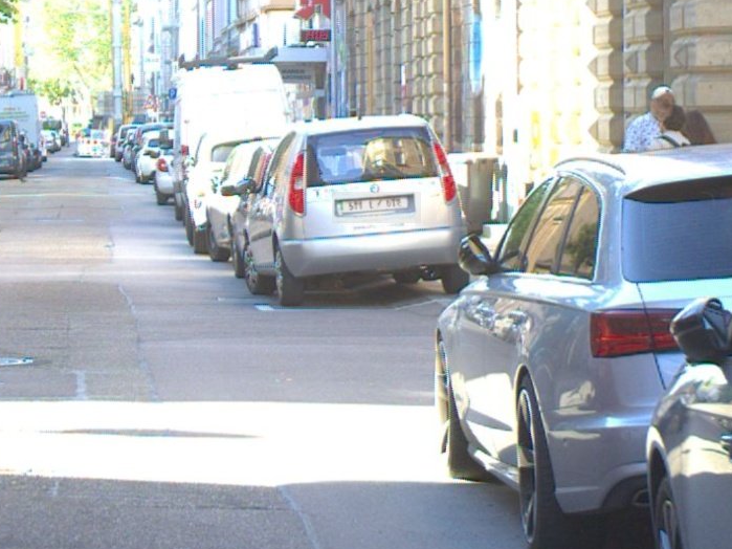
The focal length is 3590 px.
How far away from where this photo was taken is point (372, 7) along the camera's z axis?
252 ft

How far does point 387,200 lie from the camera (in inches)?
1229

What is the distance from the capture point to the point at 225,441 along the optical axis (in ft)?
56.7

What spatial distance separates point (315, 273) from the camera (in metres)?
31.7

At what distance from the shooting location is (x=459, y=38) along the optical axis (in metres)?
56.9

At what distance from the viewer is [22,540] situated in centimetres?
1319

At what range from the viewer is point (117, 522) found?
45.1 ft

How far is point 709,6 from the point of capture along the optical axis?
32.4m
